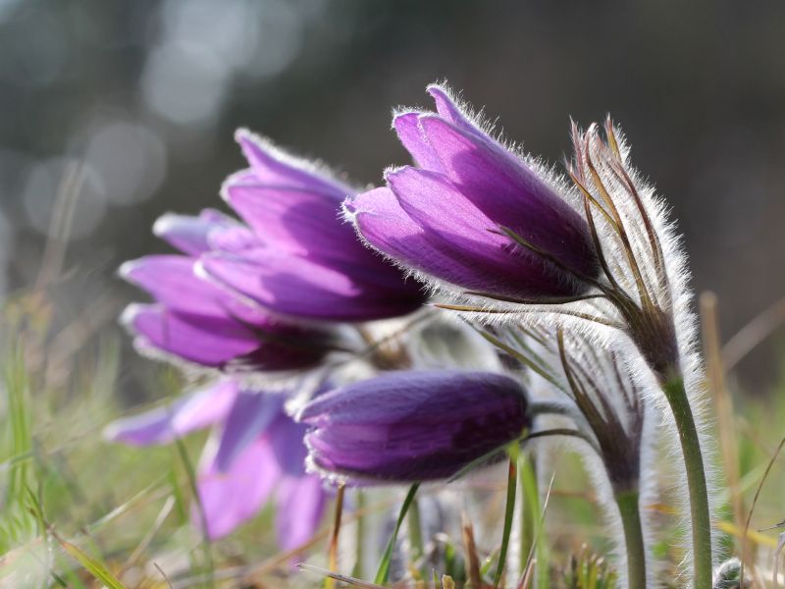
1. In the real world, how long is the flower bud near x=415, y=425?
3.5 centimetres
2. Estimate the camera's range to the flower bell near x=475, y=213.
21.2 centimetres
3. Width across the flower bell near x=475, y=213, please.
2.2 centimetres
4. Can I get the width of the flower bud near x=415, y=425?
1.7 centimetres
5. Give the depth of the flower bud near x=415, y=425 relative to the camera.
22.7 centimetres
